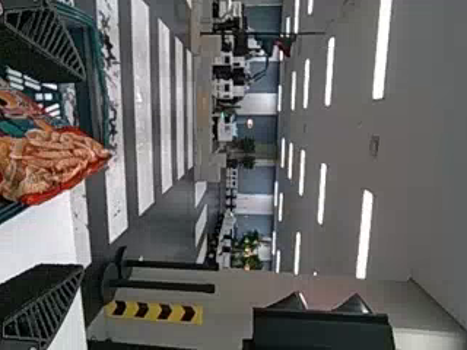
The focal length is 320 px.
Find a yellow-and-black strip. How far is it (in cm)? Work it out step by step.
Location: (134, 309)
Edge pixels: (105, 308), (201, 315)
Span in pixels = √((201 − 105)² + (315 − 308)²) = 96 px
True span ≈ 78.3 cm
Distance = focal length × true span ÷ span in pixels = 320 × 78.3 ÷ 96 = 261.0 cm
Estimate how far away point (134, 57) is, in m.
3.106
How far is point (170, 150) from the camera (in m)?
4.623
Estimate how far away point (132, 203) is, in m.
3.144
